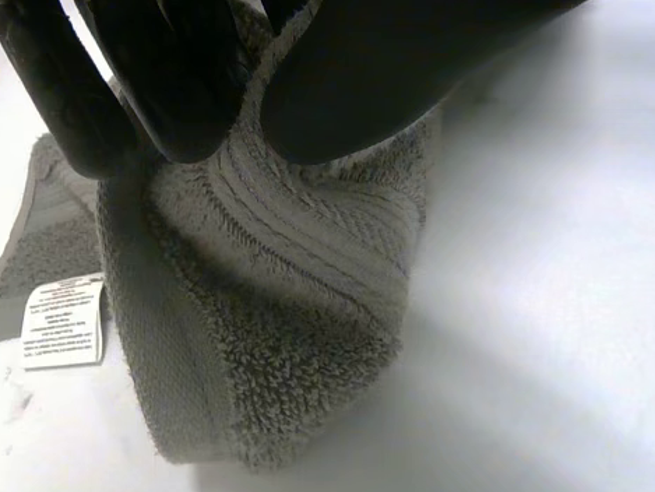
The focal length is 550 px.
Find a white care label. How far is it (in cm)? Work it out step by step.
Pixel: (62, 317)
Endpoints: (62, 281), (62, 365)
Size in pixels = 365 − 281 = 84 px
Actual size ≈ 3.7 cm
Depth = focal length × actual size ÷ size in pixels = 550 × 3.7 ÷ 84 = 24.2 cm
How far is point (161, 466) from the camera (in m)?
0.18
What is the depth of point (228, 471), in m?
0.17
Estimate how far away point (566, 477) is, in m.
0.14
